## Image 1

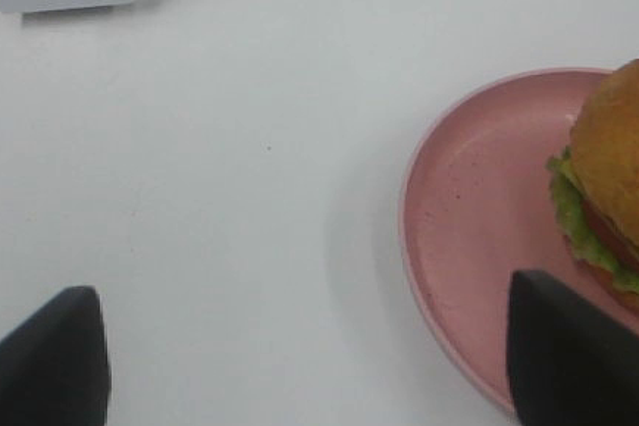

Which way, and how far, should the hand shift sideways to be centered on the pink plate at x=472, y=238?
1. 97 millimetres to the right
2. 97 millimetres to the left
1
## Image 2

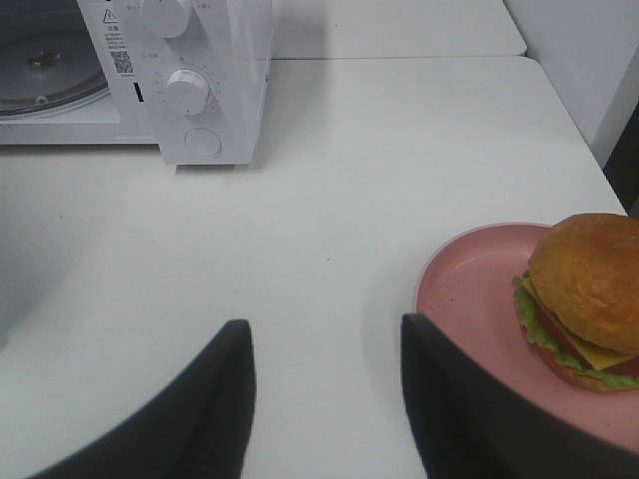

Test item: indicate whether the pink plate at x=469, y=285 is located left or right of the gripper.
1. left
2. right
2
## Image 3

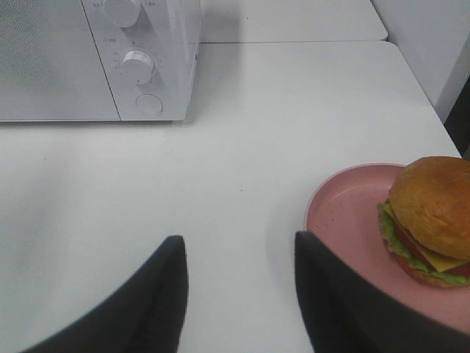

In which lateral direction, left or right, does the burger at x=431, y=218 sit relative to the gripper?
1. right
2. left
1
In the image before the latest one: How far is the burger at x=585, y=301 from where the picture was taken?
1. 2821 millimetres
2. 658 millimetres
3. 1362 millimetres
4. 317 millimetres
4
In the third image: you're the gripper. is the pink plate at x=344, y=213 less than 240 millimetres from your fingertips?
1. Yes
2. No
2
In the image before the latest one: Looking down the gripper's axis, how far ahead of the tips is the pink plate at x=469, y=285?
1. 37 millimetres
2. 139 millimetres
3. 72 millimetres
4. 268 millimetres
4
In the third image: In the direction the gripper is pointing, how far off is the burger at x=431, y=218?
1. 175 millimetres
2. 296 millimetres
1
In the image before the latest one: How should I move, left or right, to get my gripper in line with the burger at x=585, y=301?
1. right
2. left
1
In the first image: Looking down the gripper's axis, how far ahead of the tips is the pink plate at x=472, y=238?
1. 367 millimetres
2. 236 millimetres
2
